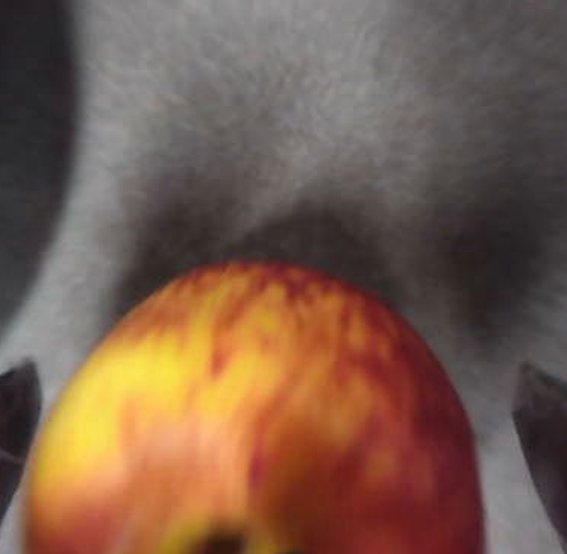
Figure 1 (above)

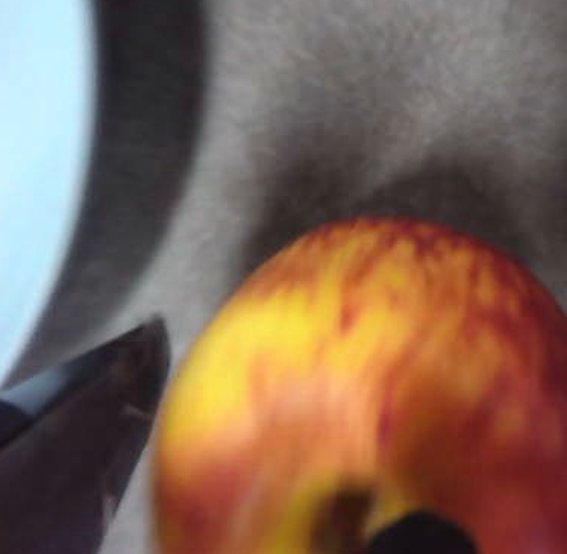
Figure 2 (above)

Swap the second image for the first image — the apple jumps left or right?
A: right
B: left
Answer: B
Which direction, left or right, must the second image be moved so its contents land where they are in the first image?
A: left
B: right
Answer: A
